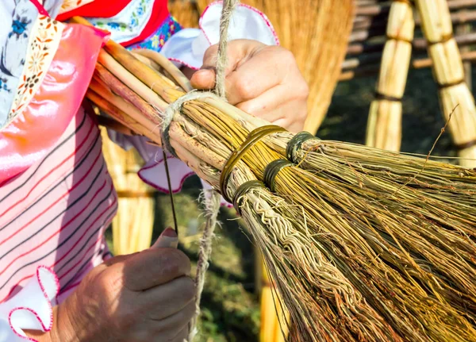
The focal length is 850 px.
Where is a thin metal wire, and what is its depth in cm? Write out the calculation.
Pixel: (170, 193)
Edge pixels: (163, 149), (178, 236)
Apparent size = sqrt((178 - 163)**2 + (236 - 149)**2) = 88 px
True size ~ 7.9 cm
Distance from the camera = focal length * true size / apparent size = 850 * 7.9 / 88 = 76.3 cm
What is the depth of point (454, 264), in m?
0.585
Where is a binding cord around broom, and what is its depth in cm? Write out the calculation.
Pixel: (243, 151)
Edge pixels: (220, 187), (269, 124)
Apparent size = sqrt((269 - 220)**2 + (187 - 124)**2) = 80 px
True size ~ 6.2 cm
Distance from the camera = focal length * true size / apparent size = 850 * 6.2 / 80 = 65.9 cm
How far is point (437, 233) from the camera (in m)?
0.600
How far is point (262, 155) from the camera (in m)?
0.662
